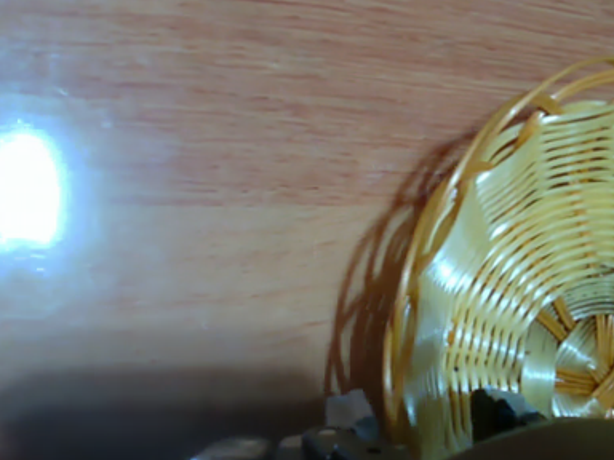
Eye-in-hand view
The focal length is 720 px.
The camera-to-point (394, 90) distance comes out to 9.6 inches.
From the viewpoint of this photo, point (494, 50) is 10.2 inches away.
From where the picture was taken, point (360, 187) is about 9.3 inches away.
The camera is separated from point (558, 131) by 9.2 inches.
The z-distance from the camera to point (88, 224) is 8.1 inches.
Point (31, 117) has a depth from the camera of 7.9 inches.
